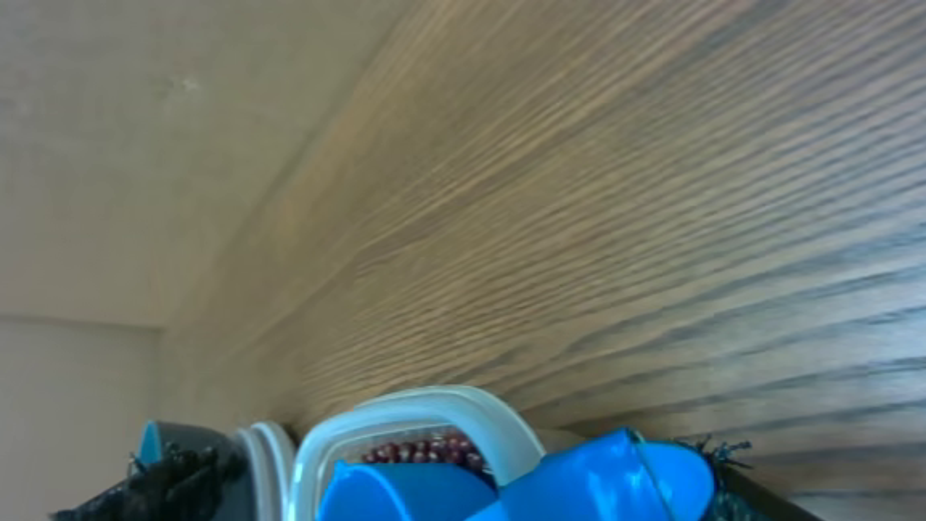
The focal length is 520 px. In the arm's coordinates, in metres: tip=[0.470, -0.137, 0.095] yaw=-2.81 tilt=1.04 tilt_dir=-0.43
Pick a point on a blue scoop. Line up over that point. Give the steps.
Blue scoop: at (590, 520)
Going straight down, the gripper lands at: (545, 467)
Error right in the image ≈ 0.012 m
Error up in the image ≈ -0.008 m
Image right, in the arm's axes = (cos(yaw), sin(yaw)) = (cos(-2.81), sin(-2.81)) = (-0.946, -0.326)
Image up, in the arm's axes = (-sin(yaw), cos(yaw)) = (0.326, -0.946)
Move = error right × image right + error up × image up = 0.012 × (-0.946, -0.326) + (-0.008) × (0.326, -0.946) = (-0.014, 0.004) m
Target = tip + move = (0.470, -0.137) + (-0.014, 0.004) = (0.456, -0.133) m
Length of the move = √((-0.014)² + 0.004²) = 0.015 m
Already lined up (within 0.02 m)? 0.015 < 0.02, so yes
